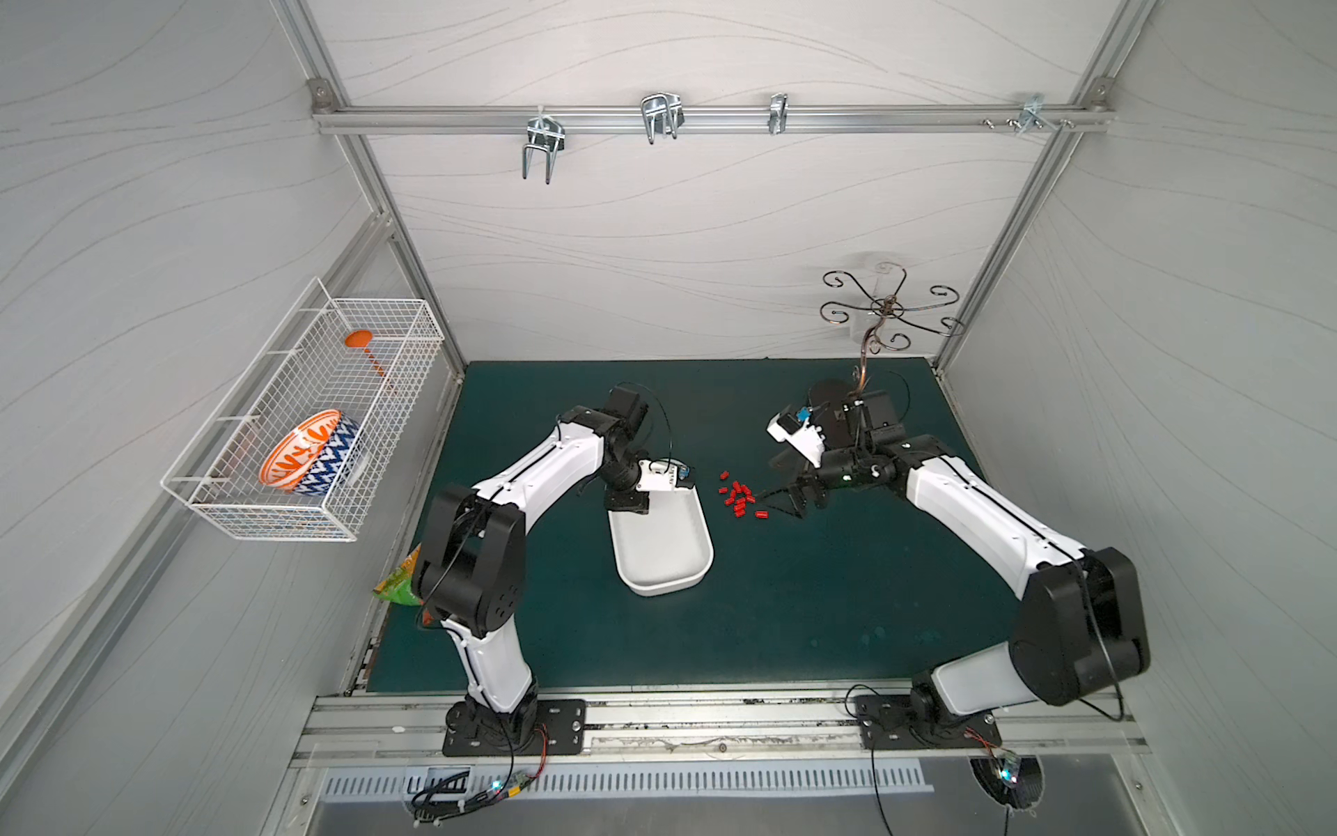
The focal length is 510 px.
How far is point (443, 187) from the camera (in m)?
0.916
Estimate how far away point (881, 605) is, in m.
0.870
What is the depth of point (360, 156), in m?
0.855
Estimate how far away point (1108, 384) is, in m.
0.800
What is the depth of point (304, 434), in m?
0.663
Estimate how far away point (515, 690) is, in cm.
63.2
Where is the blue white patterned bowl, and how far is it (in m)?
(333, 467), 0.597 m
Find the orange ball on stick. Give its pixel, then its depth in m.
(358, 339), 0.813 m
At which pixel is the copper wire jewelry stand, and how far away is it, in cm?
(888, 313), 88.3 cm
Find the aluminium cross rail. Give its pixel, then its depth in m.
(327, 118), 0.779 m
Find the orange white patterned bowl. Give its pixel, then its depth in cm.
(310, 461), 58.4 cm
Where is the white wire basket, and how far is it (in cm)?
(302, 447), 66.2 cm
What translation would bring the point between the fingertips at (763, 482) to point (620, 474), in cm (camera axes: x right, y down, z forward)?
-22.5, -1.9, -4.9
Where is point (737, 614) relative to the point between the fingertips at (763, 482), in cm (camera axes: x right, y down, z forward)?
-3.8, 23.0, 4.2
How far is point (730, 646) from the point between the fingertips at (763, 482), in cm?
27.6
